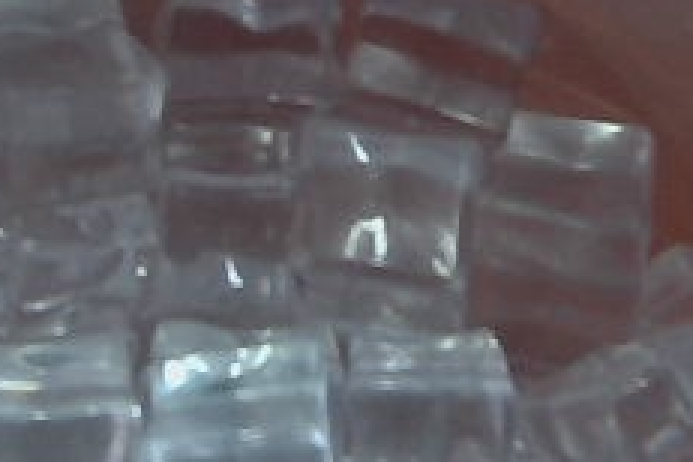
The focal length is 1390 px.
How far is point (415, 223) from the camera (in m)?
0.178
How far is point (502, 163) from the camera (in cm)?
18.3
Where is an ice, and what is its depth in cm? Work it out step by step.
Pixel: (430, 397)
Edges: (349, 453), (511, 453)
Apparent size = 511 − 349 = 162 px
Physical size ≈ 2.1 cm
Distance from the camera = focal length × physical size / apparent size = 1390 × 2.1 / 162 = 18.0 cm
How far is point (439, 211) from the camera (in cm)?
17.8
